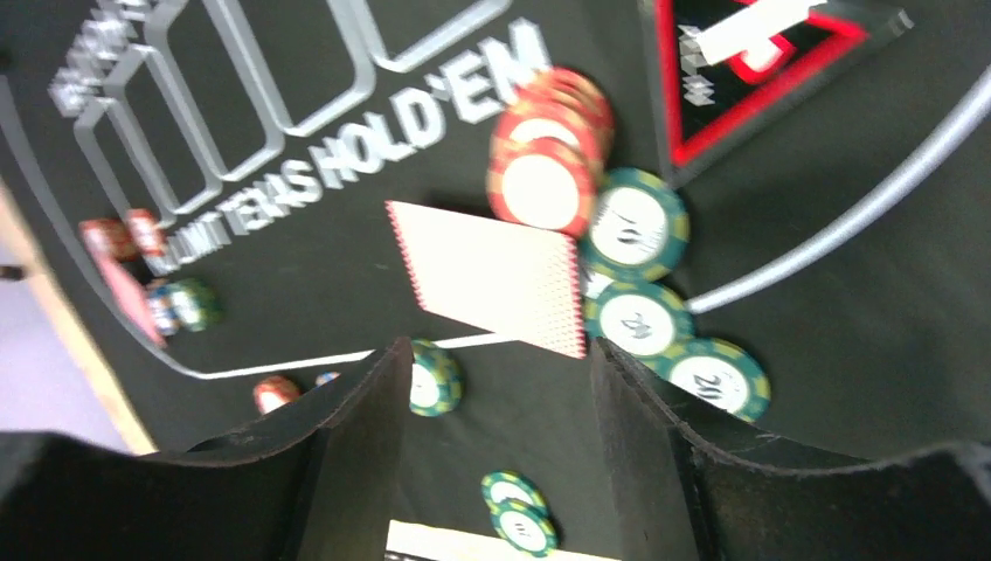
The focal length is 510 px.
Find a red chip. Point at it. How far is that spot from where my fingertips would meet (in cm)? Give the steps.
Where the fingertips would meet: pixel (498, 377), depth ≈ 14.8 cm
Red chip: pixel (541, 186), depth ≈ 17.5 cm
Ahead = object depth - fingertip depth = 17.5 - 14.8 = 2.7 cm
Right of the fingertips ≈ 1.5 cm
Down from the fingertips ≈ -6.1 cm
Distance = √(ahead² + right² + down²) = √(2.7² + 1.5² + (-6.1)²) = 6.8 cm
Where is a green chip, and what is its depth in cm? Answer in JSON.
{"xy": [704, 365], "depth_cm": 18.2}
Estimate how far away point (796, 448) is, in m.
0.075
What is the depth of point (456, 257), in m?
0.220
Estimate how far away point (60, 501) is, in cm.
3.5
